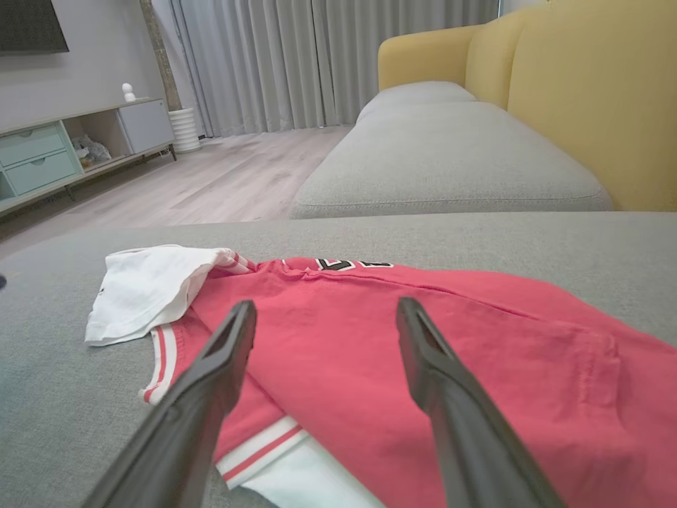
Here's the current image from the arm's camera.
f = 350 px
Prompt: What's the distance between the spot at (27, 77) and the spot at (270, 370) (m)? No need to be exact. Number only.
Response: 2.9

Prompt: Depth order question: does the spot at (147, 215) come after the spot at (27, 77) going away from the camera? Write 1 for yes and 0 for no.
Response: 0

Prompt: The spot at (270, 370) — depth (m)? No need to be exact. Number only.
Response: 0.2

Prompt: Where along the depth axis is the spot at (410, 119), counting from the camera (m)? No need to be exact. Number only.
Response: 1.1

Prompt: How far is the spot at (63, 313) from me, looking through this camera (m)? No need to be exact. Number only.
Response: 0.3

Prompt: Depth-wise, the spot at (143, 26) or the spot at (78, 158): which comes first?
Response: spot at (78, 158)

